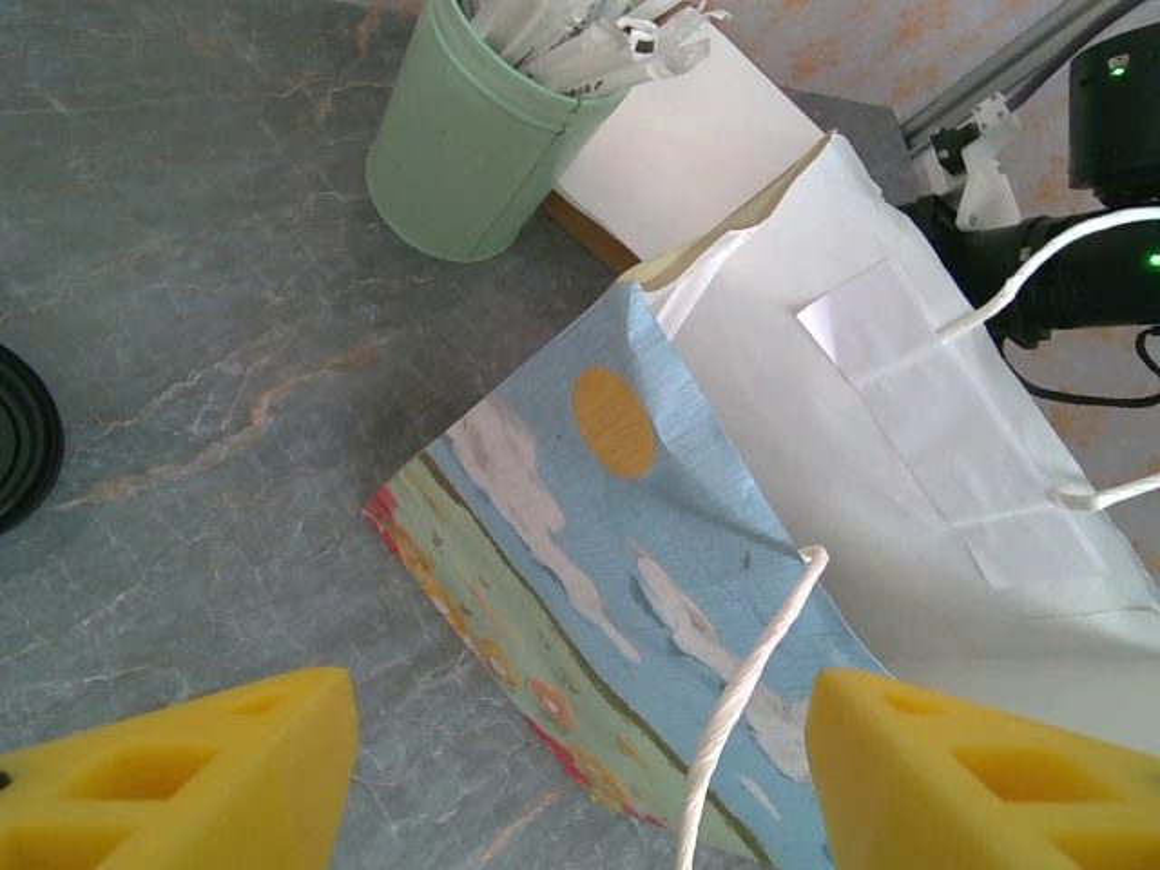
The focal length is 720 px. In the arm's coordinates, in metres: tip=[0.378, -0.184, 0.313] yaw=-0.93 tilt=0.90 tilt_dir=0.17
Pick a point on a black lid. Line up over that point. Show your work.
Black lid: at (29, 421)
Where the gripper would land: (279, 684)
Error right in the image ≈ -0.113 m
Error up in the image ≈ 0.101 m
Image right, in the arm's axes = (cos(yaw), sin(yaw)) = (cos(-0.93), sin(-0.93)) = (0.598, -0.802)
Image up, in the arm's axes = (-sin(yaw), cos(yaw)) = (0.802, 0.598)
Move = error right × image right + error up × image up = -0.113 × (0.598, -0.802) + 0.101 × (0.802, 0.598) = (0.013, 0.151) m
Goal = tip + move = (0.378, -0.184) + (0.013, 0.151) = (0.391, -0.033) m
Distance to move = √(0.013² + 0.151²) = 0.152 m
Lined up already (within 0.02 m)? 0.152 ≥ 0.02, so no
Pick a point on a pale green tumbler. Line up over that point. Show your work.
Pale green tumbler: at (473, 145)
Where the gripper would land: (279, 684)
Error right in the image ≈ 0.047 m
Error up in the image ≈ 0.256 m
Image right, in the arm's axes = (cos(yaw), sin(yaw)) = (cos(-0.93), sin(-0.93)) = (0.598, -0.802)
Image up, in the arm's axes = (-sin(yaw), cos(yaw)) = (0.802, 0.598)
Move = error right × image right + error up × image up = 0.047 × (0.598, -0.802) + 0.256 × (0.802, 0.598) = (0.233, 0.115) m
Goal = tip + move = (0.378, -0.184) + (0.233, 0.115) = (0.611, -0.069) m
Distance to move = √(0.233² + 0.115²) = 0.260 m
Lined up already (within 0.02 m)? 0.260 ≥ 0.02, so no
